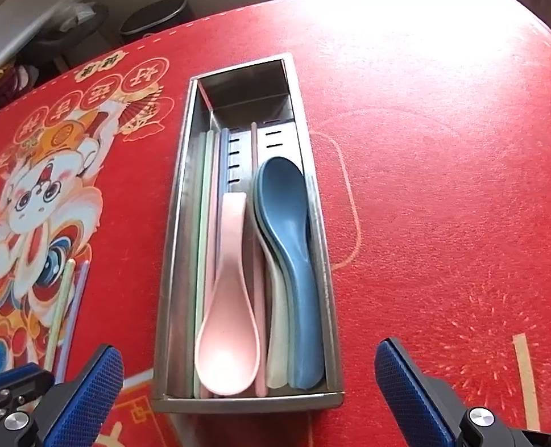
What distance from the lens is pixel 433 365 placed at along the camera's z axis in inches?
6.92

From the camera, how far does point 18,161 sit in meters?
0.400

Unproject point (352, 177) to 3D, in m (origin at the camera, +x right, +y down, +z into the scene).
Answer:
(0.058, -0.035, 0.258)

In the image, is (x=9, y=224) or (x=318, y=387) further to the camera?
(x=9, y=224)

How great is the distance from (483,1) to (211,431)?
635 mm

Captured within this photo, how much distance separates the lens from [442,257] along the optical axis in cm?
21.0

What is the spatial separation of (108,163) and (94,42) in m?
1.107

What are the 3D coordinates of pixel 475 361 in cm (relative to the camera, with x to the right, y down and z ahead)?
(11.9, 7.7, 17.1)

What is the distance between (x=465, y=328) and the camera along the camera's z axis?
0.600 ft

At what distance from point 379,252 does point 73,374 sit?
0.237 meters

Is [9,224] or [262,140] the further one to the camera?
[9,224]

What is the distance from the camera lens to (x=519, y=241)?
0.665 feet

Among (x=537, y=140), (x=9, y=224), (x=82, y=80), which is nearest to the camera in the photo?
(x=537, y=140)

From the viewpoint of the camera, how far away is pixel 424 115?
28.0 centimetres

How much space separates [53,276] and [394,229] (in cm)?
28.5

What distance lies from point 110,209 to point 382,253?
0.234 meters

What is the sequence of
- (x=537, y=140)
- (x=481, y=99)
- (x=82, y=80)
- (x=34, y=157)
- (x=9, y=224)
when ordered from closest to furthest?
1. (x=537, y=140)
2. (x=481, y=99)
3. (x=9, y=224)
4. (x=34, y=157)
5. (x=82, y=80)

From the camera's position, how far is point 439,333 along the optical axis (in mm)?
185

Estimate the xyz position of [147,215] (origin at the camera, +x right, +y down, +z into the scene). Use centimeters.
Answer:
(-10.6, -0.8, 28.0)

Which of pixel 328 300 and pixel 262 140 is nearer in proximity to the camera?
pixel 328 300

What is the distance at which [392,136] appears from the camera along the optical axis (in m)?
0.273

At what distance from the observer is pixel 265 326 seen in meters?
0.200

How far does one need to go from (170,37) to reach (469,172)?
46.1 centimetres
